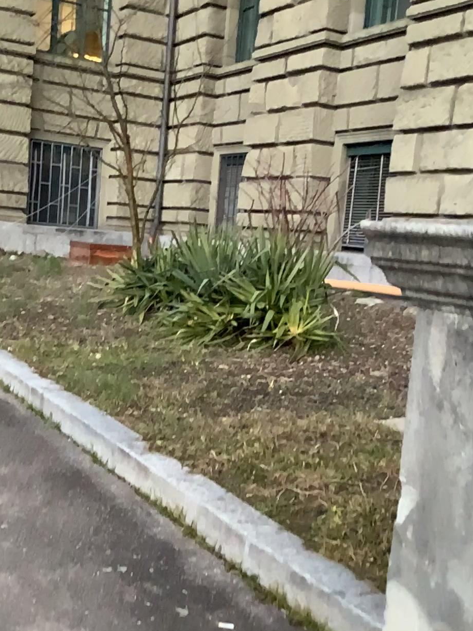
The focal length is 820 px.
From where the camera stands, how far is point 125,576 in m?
2.38

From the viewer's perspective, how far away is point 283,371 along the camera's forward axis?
15.2 ft

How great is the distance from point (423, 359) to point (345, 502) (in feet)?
4.02

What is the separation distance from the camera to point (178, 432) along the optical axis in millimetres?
3462

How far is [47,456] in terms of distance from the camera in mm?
3432

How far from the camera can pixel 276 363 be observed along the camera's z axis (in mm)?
4873

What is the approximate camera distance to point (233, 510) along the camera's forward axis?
8.71 feet

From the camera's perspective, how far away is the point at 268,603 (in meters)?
2.40

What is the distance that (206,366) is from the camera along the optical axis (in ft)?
15.7

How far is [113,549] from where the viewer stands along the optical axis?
2.56 m

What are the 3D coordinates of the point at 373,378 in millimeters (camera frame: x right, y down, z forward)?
(730, 339, 4415)

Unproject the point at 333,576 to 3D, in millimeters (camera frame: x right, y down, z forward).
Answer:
(267, 715, 2258)

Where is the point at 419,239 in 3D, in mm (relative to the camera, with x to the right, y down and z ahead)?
(327, -136, 1476)
